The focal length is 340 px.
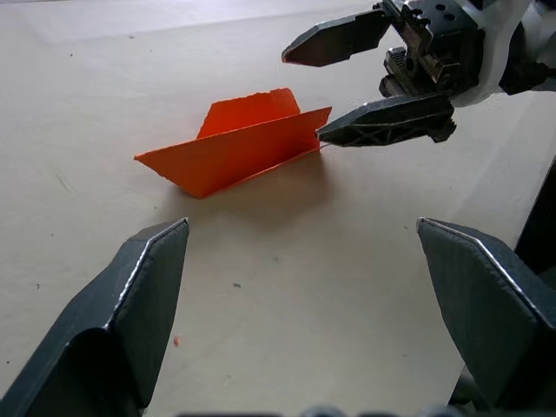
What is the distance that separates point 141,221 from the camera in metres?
0.187

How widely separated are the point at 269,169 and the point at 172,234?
0.158 metres

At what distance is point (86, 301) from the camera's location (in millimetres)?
62

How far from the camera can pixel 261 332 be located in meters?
0.171

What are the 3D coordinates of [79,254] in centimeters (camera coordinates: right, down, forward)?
(-9.7, 2.3, 16.6)

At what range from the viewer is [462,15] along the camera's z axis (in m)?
0.185

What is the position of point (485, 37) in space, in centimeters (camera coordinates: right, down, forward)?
(11.4, -9.4, 18.6)

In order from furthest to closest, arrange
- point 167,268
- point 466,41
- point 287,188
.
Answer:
point 287,188, point 466,41, point 167,268

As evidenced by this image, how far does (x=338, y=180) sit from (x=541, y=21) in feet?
0.500

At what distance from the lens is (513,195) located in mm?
285

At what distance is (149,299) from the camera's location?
0.232ft

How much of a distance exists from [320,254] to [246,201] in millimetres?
57

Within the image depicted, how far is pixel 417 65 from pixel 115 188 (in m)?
0.192

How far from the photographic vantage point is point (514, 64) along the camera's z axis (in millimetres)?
203

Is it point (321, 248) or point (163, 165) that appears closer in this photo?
point (163, 165)

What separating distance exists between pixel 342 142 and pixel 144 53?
186 mm

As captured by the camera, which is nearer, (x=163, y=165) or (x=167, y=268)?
(x=167, y=268)

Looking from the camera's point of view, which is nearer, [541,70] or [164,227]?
[164,227]

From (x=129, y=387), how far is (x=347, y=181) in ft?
0.705

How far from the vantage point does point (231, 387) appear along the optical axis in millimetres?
151

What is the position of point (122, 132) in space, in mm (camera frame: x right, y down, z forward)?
(-101, -49, 222)

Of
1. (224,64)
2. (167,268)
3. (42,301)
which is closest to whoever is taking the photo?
(167,268)

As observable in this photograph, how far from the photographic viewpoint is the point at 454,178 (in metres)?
0.283
